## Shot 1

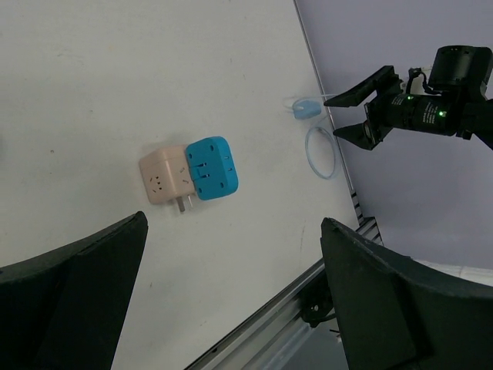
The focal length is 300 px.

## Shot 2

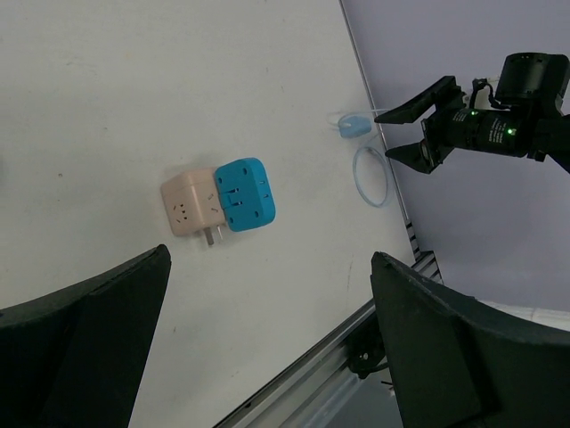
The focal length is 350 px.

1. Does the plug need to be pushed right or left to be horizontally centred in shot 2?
right
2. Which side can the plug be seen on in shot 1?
left
